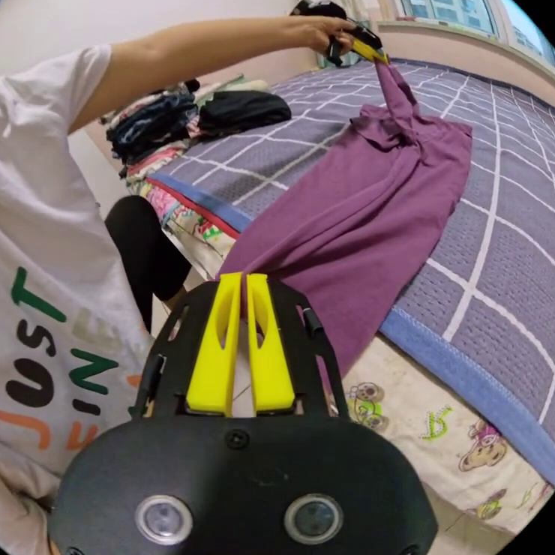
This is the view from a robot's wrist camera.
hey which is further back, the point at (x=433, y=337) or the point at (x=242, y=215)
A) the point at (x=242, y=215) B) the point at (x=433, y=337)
A
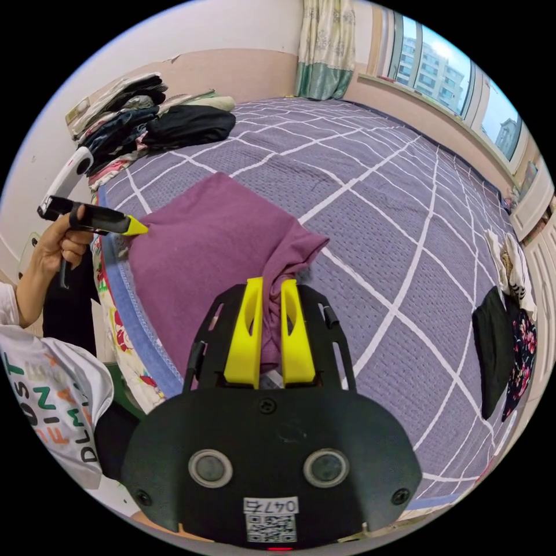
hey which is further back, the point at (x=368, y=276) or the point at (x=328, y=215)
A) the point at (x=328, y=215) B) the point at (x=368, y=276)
A
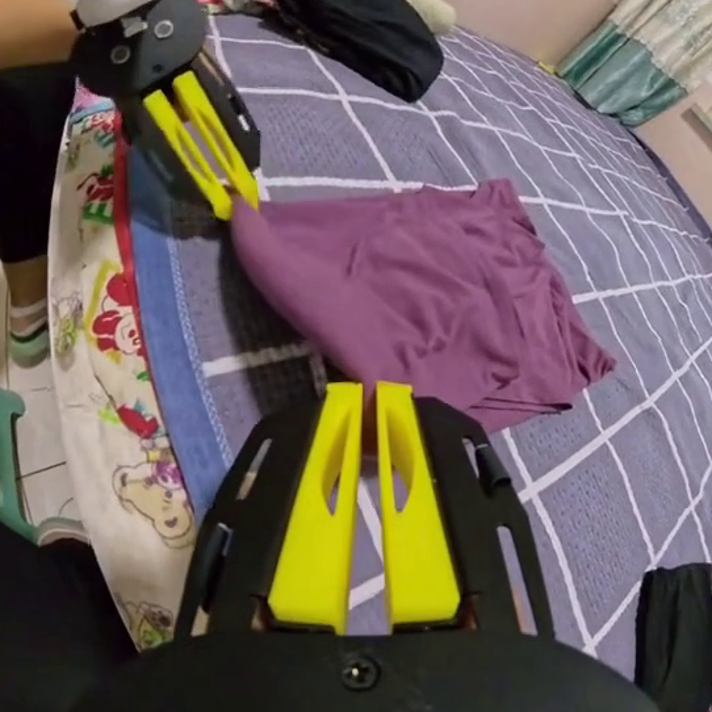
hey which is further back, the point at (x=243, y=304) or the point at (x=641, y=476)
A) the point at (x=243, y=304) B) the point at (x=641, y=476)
B
